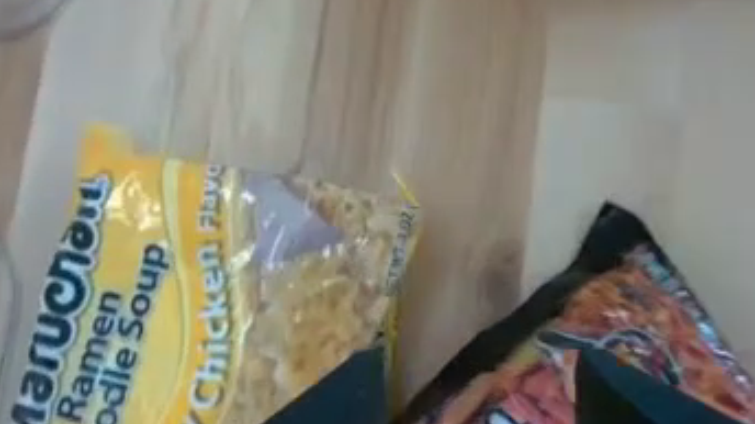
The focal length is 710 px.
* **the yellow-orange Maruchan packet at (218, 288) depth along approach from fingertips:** 3 in.
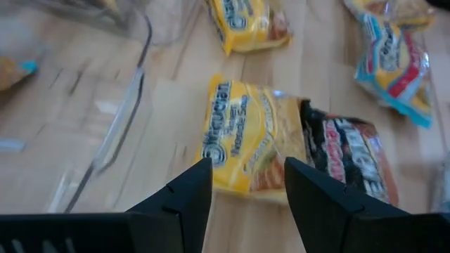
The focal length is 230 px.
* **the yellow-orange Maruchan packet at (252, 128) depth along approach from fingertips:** 4 in.
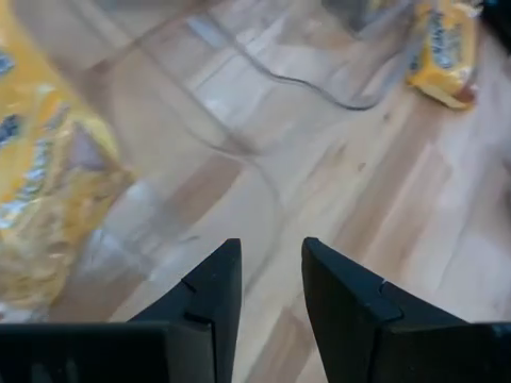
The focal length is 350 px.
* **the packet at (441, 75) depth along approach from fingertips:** 12 in.
